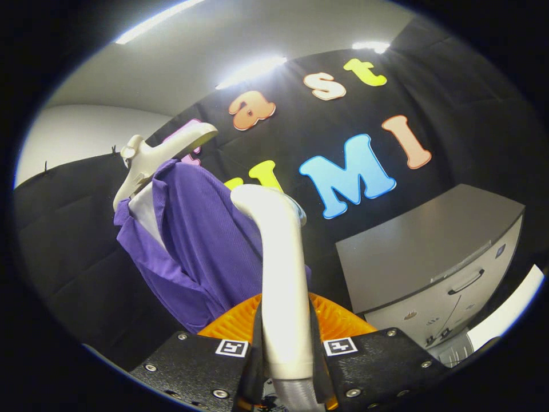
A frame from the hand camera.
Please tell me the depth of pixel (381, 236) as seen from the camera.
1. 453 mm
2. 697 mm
1. 453 mm
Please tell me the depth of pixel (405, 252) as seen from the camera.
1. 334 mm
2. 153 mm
1. 334 mm
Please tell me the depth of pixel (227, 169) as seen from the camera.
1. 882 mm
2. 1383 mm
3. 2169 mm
1. 882 mm
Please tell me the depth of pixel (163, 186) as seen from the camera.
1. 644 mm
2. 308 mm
2. 308 mm
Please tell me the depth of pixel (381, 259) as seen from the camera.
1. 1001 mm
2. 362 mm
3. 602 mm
2. 362 mm
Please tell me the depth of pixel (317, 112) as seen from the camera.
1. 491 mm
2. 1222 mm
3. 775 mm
3. 775 mm
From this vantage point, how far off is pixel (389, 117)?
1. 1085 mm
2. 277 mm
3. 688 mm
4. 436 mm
3. 688 mm
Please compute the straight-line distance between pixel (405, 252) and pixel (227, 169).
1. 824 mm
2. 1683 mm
1. 824 mm
